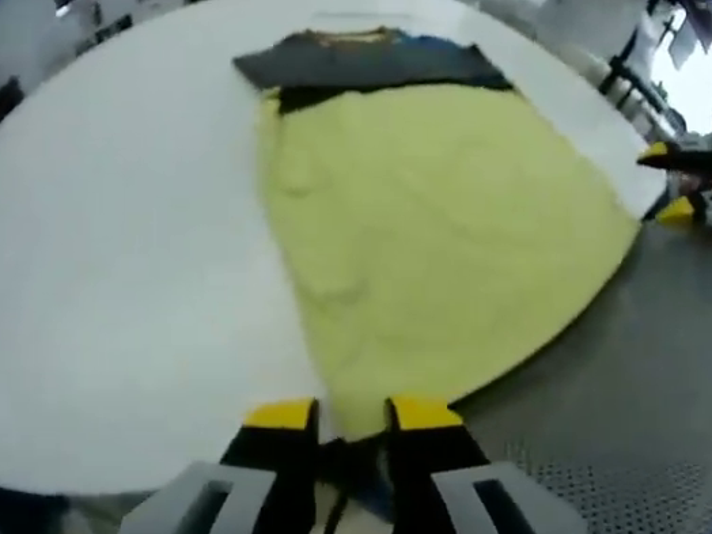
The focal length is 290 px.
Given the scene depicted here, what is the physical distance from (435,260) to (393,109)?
0.495ft

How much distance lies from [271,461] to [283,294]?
0.297 ft

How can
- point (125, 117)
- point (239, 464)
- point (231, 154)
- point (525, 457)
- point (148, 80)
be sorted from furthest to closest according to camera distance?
point (148, 80) → point (125, 117) → point (231, 154) → point (525, 457) → point (239, 464)

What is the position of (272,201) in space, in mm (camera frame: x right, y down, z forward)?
(-51, -40, 169)

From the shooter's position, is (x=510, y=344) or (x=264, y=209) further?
(x=264, y=209)

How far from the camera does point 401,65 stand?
0.272m

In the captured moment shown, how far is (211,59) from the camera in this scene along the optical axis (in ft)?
0.894

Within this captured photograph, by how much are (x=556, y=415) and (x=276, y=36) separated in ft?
1.731

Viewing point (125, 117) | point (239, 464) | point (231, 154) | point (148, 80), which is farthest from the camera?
point (148, 80)

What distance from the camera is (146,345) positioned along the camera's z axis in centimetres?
12.3

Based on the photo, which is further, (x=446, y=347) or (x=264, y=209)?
(x=264, y=209)

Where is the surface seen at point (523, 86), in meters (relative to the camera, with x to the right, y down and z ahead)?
(0.262, -0.284, 0.328)

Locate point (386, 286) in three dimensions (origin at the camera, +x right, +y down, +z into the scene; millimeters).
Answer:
(16, 10, 153)

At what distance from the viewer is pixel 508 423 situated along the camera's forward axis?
128 mm

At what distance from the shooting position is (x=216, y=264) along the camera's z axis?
0.492 ft

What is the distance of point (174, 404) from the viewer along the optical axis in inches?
4.43

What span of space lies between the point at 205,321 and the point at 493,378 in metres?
0.156

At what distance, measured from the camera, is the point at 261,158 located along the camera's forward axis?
182 mm

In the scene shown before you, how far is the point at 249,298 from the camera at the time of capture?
0.471ft

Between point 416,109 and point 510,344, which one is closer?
point 510,344

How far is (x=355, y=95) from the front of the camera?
0.759ft

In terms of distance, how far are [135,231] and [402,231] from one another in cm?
17.8

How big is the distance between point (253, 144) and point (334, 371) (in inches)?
6.70
